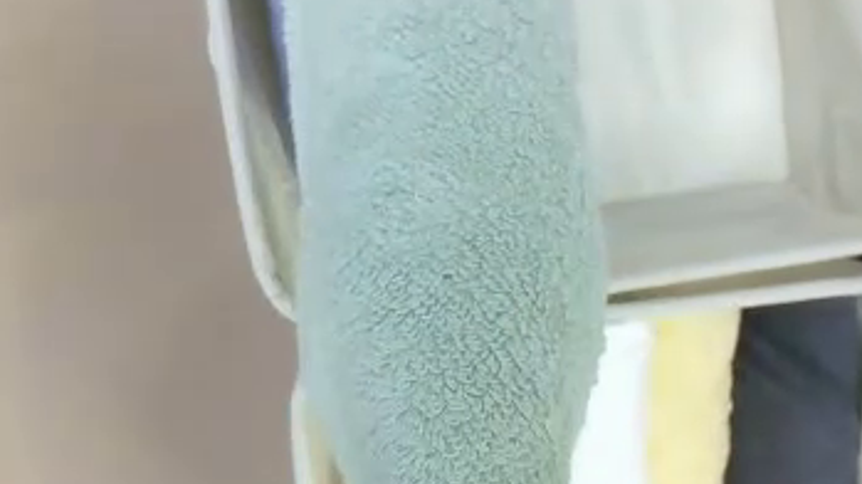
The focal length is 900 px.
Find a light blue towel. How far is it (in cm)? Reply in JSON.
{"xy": [453, 243], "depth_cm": 12.3}
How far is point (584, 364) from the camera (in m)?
0.127
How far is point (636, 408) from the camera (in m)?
0.356
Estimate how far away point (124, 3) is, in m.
0.423
